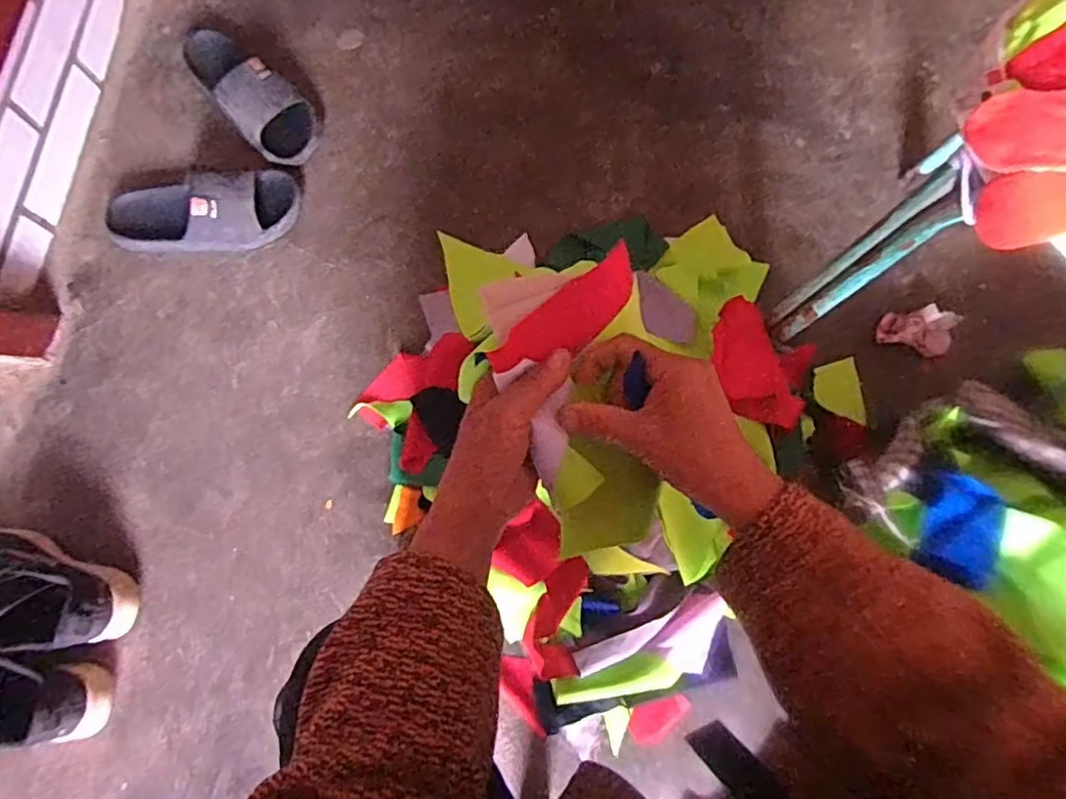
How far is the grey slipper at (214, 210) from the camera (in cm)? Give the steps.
Edges: (104, 216), (299, 209)
Physical size across the line of sight ≈ 27.7 cm
Size in the image = √((299 - 104)² + (216 - 209)²) = 195 px
Focal length ≈ 640 px
Distance = focal length · physical size / size in the image = 640 · 27.7 / 195 = 90.9 cm
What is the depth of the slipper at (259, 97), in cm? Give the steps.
Edges: (194, 28), (306, 161)
Physical size across the line of sight ≈ 25.8 cm
Size in the image = √((306 - 194)² + (161 - 28)²) = 174 px
Distance = focal length · physical size / size in the image = 640 · 25.8 / 174 = 94.9 cm
